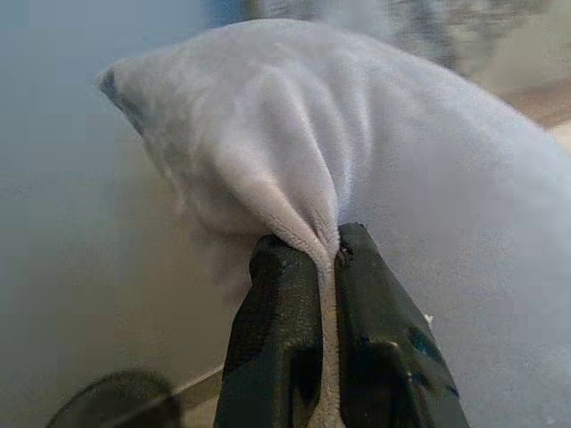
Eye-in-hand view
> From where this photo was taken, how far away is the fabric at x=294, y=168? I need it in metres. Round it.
approx. 0.10 m
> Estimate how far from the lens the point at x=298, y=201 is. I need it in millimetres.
approx. 88 mm
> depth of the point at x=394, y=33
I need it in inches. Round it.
approx. 20 in
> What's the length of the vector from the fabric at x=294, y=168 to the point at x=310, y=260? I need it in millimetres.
approx. 28 mm
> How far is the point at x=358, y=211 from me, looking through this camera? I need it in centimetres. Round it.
approx. 11 cm
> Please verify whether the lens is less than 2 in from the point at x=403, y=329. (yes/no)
no
